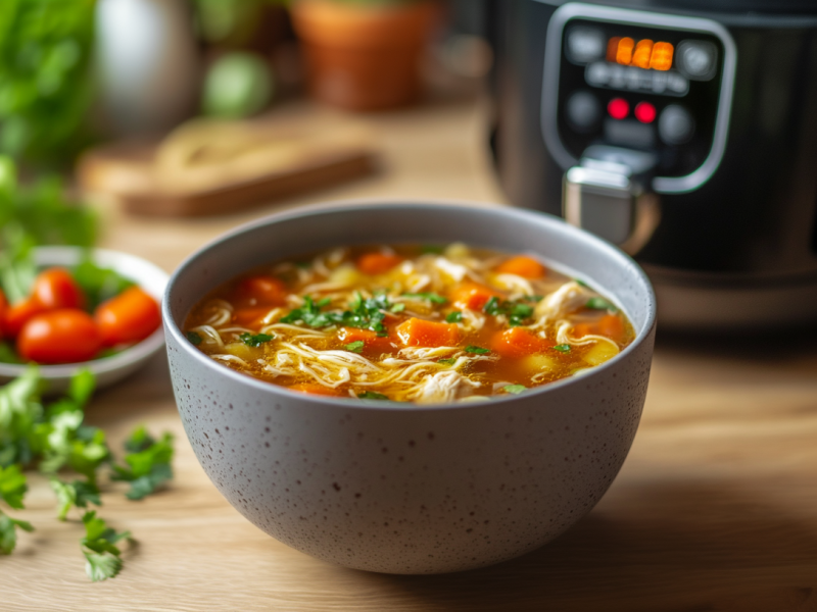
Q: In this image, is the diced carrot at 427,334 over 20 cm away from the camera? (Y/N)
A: Y
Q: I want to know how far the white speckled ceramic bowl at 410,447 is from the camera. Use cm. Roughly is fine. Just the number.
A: 38
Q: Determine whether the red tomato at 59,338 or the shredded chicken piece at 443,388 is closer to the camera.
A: shredded chicken piece
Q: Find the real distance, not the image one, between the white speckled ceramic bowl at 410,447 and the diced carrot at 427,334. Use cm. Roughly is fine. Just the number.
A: 9
